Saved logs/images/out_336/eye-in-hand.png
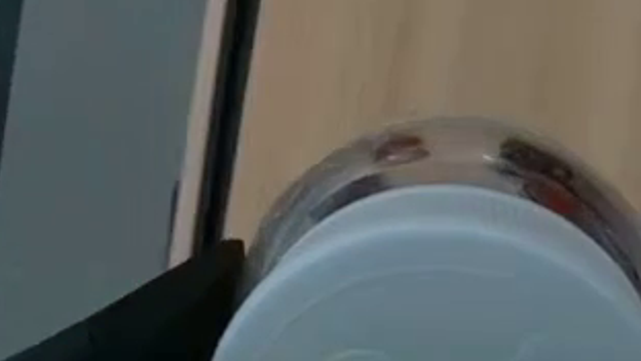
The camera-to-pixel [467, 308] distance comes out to 7.1 cm.
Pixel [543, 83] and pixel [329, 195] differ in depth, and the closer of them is pixel [329, 195].
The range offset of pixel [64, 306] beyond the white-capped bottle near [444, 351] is 127.2 cm.
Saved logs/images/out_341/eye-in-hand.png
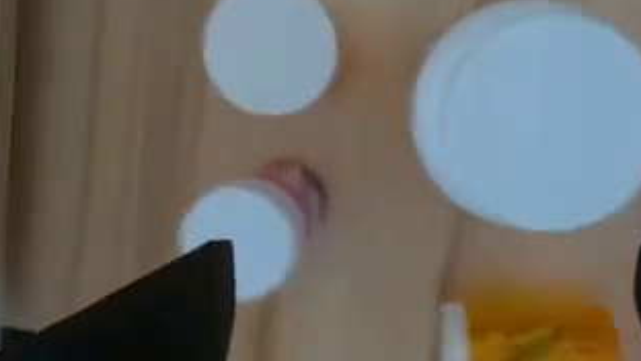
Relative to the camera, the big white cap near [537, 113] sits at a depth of 15.3 cm.
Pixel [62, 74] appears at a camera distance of 30.4 cm.
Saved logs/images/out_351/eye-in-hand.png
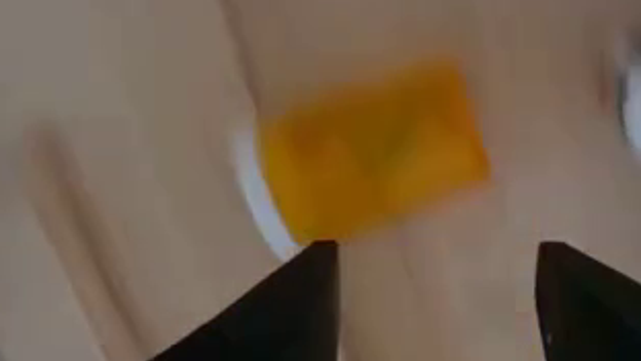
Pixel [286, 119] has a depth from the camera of 22.6 cm.
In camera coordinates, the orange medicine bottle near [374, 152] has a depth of 19.4 cm.
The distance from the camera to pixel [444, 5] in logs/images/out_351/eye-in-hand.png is 20.7 cm.
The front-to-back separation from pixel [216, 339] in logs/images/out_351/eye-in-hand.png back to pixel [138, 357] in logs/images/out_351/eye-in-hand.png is 19.9 cm.
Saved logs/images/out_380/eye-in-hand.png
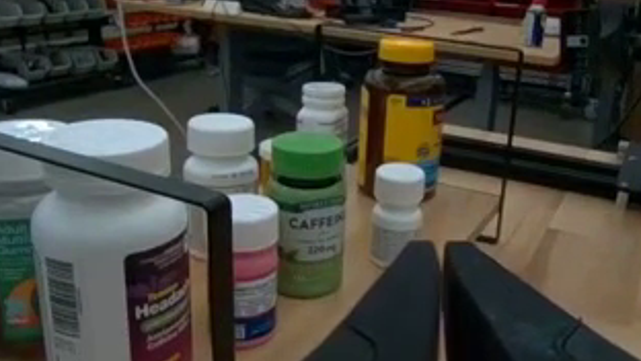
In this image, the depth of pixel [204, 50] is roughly 495.3 cm.
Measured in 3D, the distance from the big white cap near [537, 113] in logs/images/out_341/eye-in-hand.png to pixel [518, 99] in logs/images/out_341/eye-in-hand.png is 0.6 cm.
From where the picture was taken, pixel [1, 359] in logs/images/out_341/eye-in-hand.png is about 6.9 cm away.
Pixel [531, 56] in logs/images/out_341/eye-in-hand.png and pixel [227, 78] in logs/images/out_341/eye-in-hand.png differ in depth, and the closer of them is pixel [531, 56] in logs/images/out_341/eye-in-hand.png.
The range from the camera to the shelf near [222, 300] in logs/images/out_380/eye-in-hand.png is 23.2 cm.
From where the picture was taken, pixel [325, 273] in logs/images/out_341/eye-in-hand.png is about 30.1 cm away.
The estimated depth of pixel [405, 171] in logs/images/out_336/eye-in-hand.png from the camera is 8.8 cm.
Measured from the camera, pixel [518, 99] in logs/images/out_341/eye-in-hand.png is 15.3 cm away.
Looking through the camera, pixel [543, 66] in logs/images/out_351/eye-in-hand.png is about 20.9 cm away.
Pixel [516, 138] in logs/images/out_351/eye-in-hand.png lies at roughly 21.9 cm from the camera.
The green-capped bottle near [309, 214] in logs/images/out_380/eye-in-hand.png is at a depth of 40.3 cm.
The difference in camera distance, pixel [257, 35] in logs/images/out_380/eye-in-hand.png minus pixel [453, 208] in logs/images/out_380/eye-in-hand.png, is 273.0 cm.
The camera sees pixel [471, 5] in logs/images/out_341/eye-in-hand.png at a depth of 27.3 cm.
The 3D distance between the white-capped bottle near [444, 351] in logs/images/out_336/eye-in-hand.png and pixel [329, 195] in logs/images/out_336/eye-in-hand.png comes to 2.8 cm.
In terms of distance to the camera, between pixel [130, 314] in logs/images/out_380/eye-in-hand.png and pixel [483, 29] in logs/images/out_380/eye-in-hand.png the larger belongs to pixel [483, 29] in logs/images/out_380/eye-in-hand.png.
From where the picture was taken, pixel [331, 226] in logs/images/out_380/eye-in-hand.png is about 41.3 cm away.
